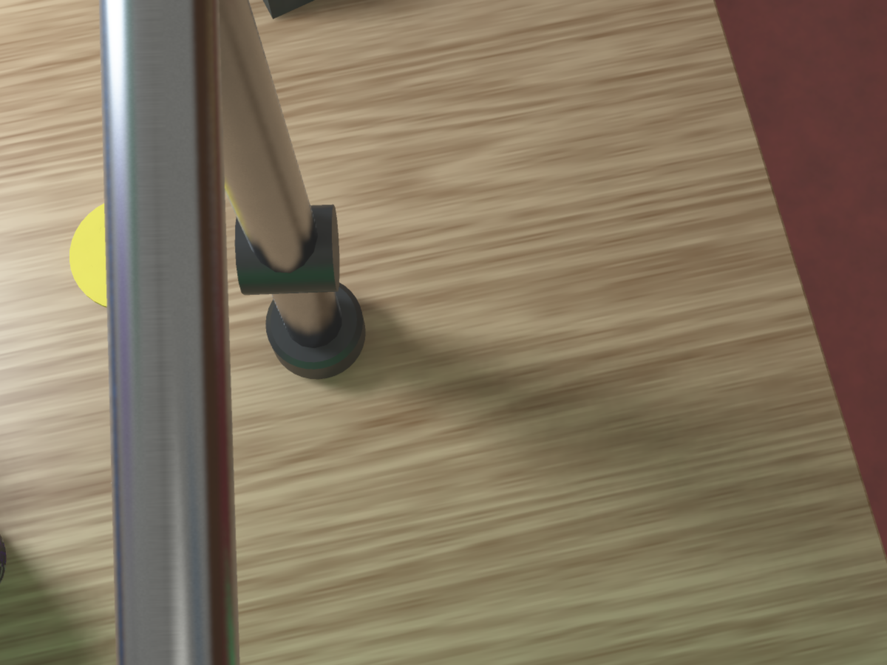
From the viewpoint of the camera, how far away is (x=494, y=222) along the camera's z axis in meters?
1.008

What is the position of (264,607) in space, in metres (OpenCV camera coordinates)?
(-0.124, 0.190, 0.926)

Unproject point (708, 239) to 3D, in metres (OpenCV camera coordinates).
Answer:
(0.198, -0.069, 1.001)

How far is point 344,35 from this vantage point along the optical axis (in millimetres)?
1056

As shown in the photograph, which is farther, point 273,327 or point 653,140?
point 653,140

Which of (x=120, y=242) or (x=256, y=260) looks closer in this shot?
(x=120, y=242)

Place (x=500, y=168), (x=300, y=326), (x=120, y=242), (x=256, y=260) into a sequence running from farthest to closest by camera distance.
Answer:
(x=500, y=168) > (x=300, y=326) > (x=256, y=260) > (x=120, y=242)

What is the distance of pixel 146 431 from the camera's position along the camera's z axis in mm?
429

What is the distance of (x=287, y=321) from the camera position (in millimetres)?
897

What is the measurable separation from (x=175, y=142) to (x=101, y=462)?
1.856 feet

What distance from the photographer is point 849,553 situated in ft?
3.056

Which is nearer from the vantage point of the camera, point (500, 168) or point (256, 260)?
point (256, 260)

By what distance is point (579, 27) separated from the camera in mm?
1055

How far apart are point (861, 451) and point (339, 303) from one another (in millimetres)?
1125

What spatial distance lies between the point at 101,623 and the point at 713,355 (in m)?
0.472

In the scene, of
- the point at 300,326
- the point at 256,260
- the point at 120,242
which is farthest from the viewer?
the point at 300,326

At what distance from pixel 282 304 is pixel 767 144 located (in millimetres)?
1300

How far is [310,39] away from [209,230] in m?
0.644

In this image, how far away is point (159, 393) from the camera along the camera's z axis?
16.94 inches

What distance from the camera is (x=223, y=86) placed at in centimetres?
55.7

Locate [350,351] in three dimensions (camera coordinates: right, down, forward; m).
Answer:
(-0.065, 0.013, 0.947)

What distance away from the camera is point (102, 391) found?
97.3cm

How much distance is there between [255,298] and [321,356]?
8.4 cm
